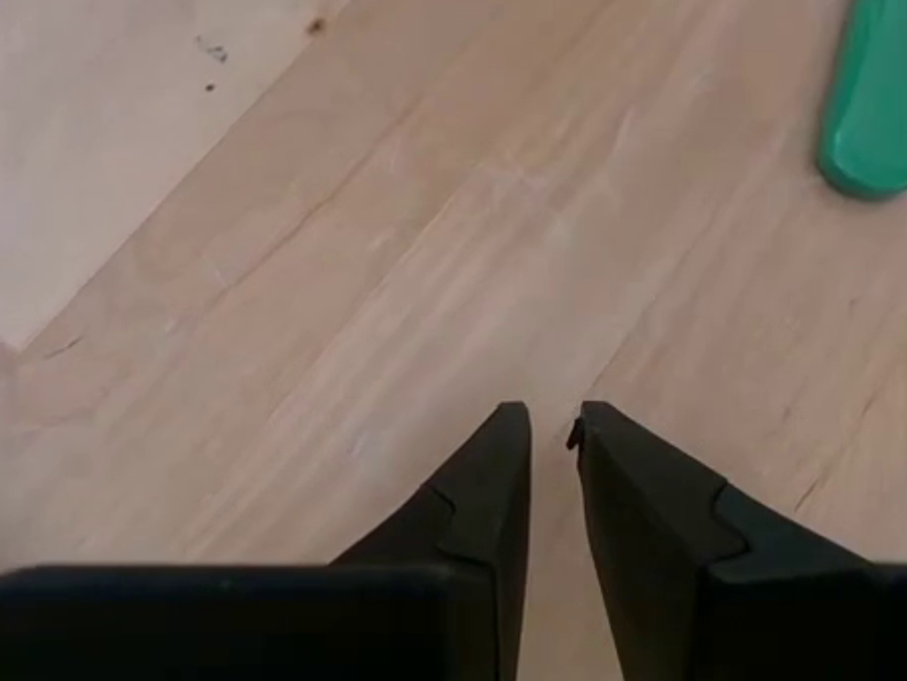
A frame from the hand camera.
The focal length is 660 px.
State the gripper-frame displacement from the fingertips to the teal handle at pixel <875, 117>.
right: 2.9 inches, up: 1.9 inches, forward: 2.1 inches

